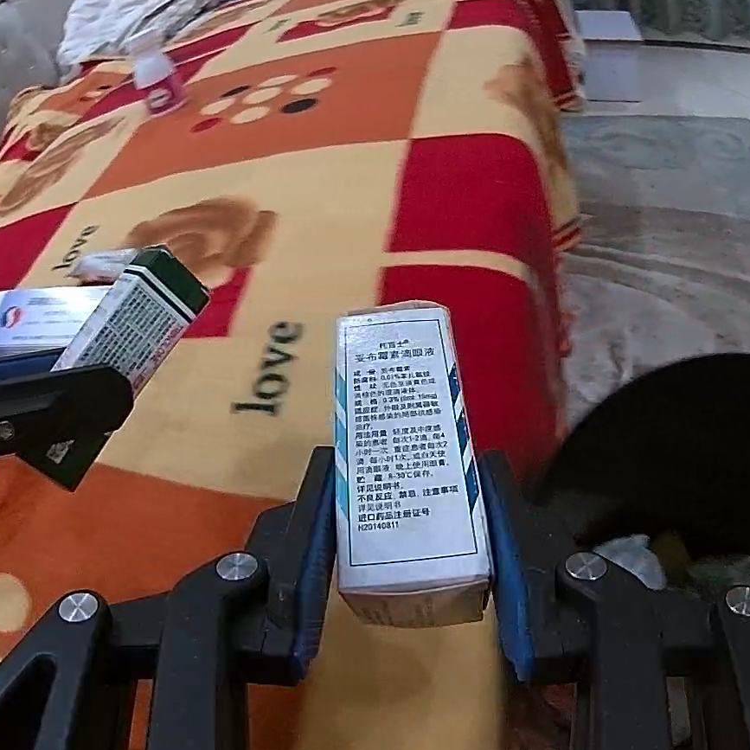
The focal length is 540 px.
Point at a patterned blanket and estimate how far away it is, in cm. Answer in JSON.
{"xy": [362, 144], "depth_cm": 37.1}
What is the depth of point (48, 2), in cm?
133.6
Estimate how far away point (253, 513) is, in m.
0.198
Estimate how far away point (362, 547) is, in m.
0.089
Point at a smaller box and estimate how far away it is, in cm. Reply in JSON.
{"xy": [16, 319], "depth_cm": 27.1}
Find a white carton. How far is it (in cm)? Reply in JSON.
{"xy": [411, 510], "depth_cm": 9.3}
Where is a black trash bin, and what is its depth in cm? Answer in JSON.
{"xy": [742, 451], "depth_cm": 23.9}
